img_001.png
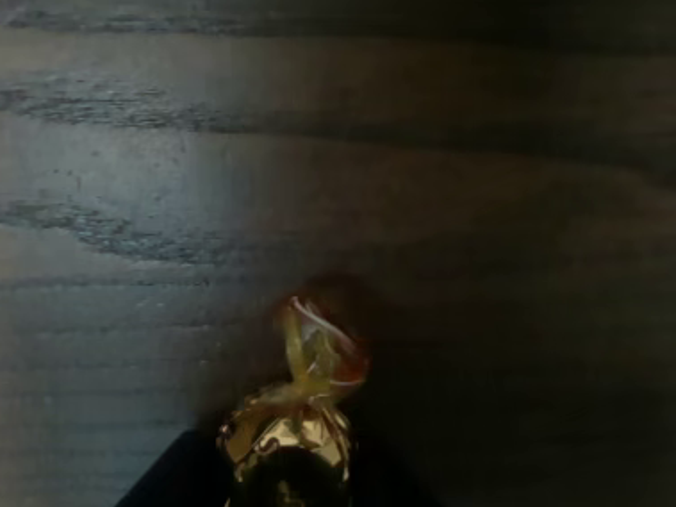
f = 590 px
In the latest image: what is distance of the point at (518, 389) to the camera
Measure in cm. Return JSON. {"answer_cm": 9.6}
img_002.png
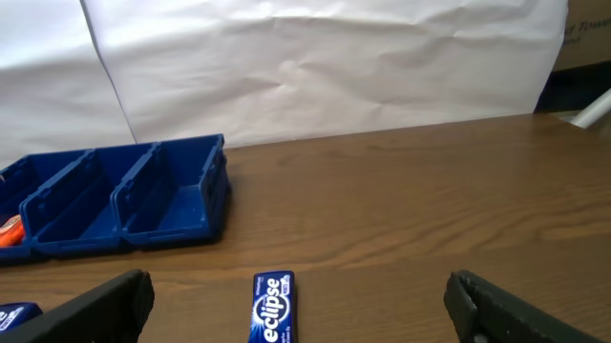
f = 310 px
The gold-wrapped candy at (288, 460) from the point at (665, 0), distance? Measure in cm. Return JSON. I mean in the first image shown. {"answer_cm": 8.3}
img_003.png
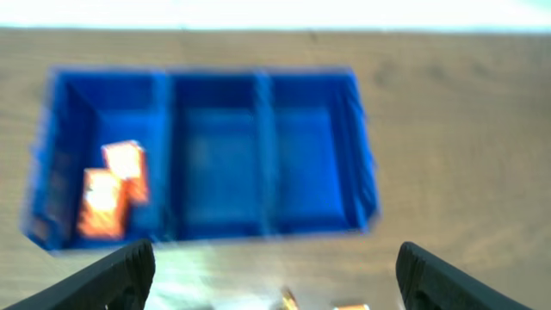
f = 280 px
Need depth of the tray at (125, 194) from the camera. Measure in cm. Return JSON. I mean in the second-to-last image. {"answer_cm": 35.4}
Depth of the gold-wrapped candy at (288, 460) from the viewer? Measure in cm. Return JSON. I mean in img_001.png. {"answer_cm": 8.3}
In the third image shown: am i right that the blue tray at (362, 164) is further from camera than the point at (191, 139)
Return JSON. {"answer": false}
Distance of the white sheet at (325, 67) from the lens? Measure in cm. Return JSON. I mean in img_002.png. {"answer_cm": 55.6}
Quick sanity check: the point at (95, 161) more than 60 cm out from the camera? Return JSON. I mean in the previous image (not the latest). {"answer": false}
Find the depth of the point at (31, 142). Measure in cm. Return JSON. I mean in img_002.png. {"answer_cm": 58.5}
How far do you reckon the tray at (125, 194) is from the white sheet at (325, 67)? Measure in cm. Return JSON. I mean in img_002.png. {"answer_cm": 38.1}
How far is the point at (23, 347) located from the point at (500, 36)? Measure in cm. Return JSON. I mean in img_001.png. {"answer_cm": 8.8}
